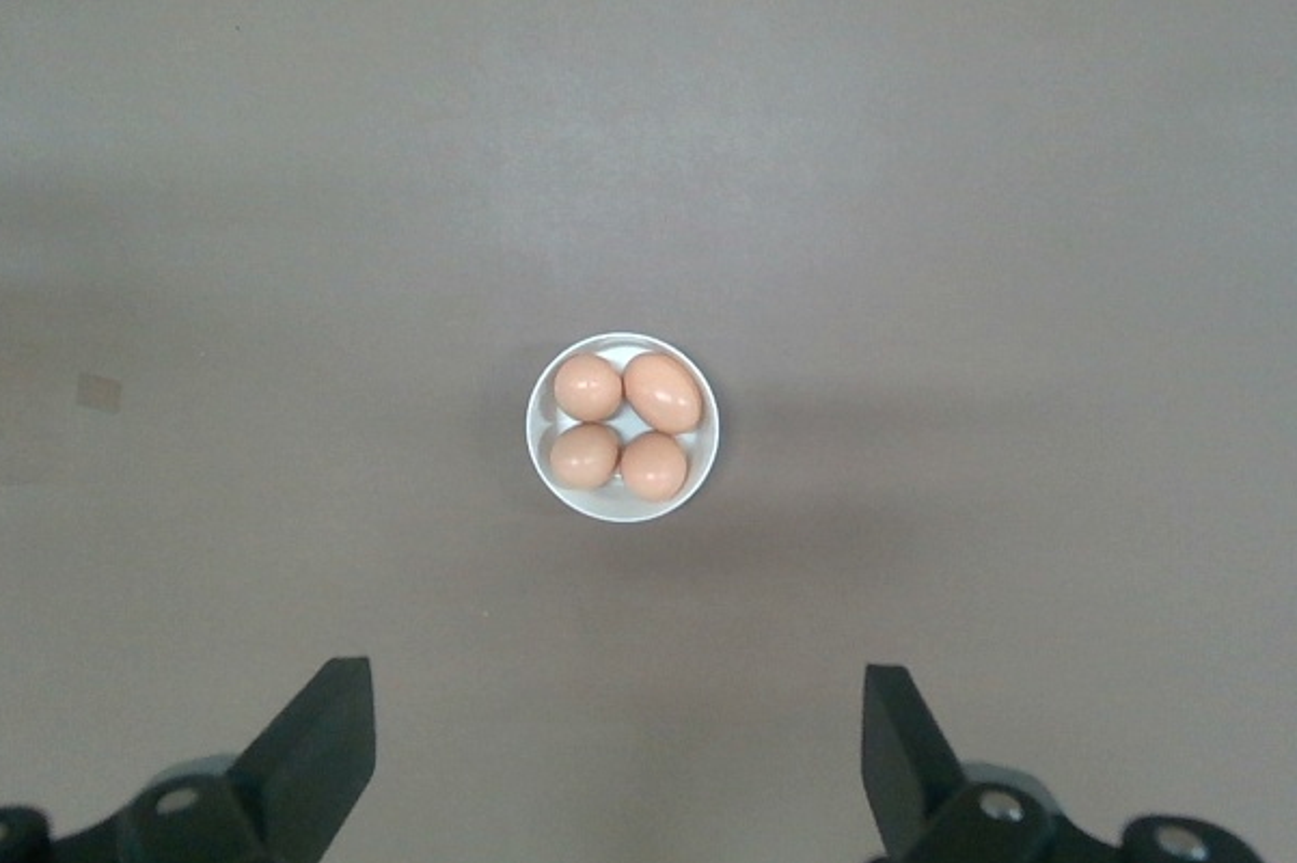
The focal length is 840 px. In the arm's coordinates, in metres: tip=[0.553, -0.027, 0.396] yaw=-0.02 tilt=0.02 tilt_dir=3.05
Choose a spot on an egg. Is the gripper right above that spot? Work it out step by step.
Egg: pixel (659, 387)
Where the gripper would land: (670, 412)
Error right in the picture ~ -0.006 m
Error up in the picture ~ 0.016 m
Picture right, in the arm's axes = (cos(yaw), sin(yaw)) = (cos(-0.02), sin(-0.02)) = (1.000, -0.020)
Picture up, in the arm's axes = (-sin(yaw), cos(yaw)) = (0.020, 1.000)
Move = error right * picture right + error up * picture up = -0.006 * (1.000, -0.020) + 0.016 * (0.020, 1.000) = (-0.006, 0.016) m
Target = tip + move = (0.553, -0.027) + (-0.006, 0.016) = (0.547, -0.011) m
Length of the move = sqrt((-0.006)**2 + 0.016**2) = 0.017 m
Lined up (within 0.02 m)? 0.017 < 0.02, so yes
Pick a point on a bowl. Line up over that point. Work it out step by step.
Bowl: pixel (611, 501)
Where the gripper would land: (670, 412)
Error right in the picture ~ -0.038 m
Error up in the picture ~ -0.058 m
Picture right, in the arm's axes = (cos(yaw), sin(yaw)) = (cos(-0.02), sin(-0.02)) = (1.000, -0.020)
Picture up, in the arm's axes = (-sin(yaw), cos(yaw)) = (0.020, 1.000)
Move = error right * picture right + error up * picture up = -0.038 * (1.000, -0.020) + (-0.058) * (0.020, 1.000) = (-0.039, -0.057) m
Target = tip + move = (0.553, -0.027) + (-0.039, -0.057) = (0.514, -0.084) m
Length of the move = sqrt((-0.039)**2 + (-0.057)**2) = 0.069 m
Lined up already (within 0.02 m)? 0.069 >= 0.02, so no
